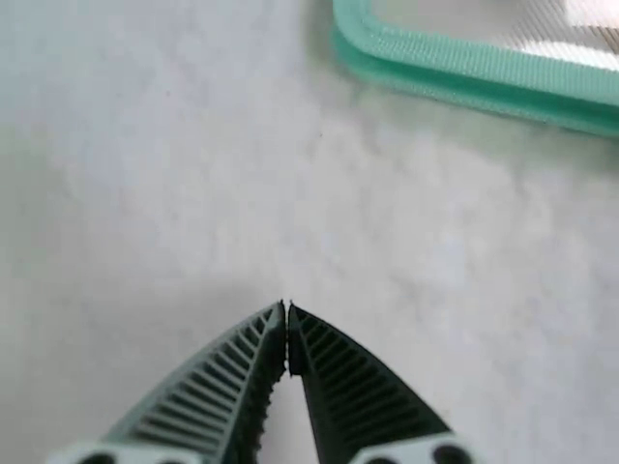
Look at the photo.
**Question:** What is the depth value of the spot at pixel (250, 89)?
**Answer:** Around 0.182 metres.

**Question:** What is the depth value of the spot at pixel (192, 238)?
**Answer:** Around 0.171 metres.

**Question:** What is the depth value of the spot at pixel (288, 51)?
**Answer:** Around 0.184 metres.

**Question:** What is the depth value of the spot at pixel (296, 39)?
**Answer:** Around 0.184 metres.

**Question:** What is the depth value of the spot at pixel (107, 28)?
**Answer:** Around 0.191 metres.

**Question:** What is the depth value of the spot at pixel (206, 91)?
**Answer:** Around 0.183 metres.

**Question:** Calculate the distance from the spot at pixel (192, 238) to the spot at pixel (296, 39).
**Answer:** roughly 0.094 metres

